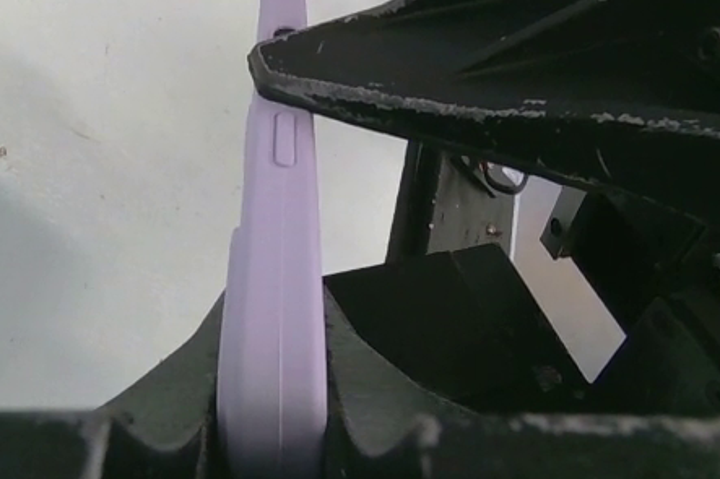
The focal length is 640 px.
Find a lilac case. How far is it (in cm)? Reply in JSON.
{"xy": [273, 341], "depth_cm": 8.5}
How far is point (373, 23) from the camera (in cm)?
12.6
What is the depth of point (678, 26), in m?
0.111
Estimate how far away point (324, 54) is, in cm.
12.2
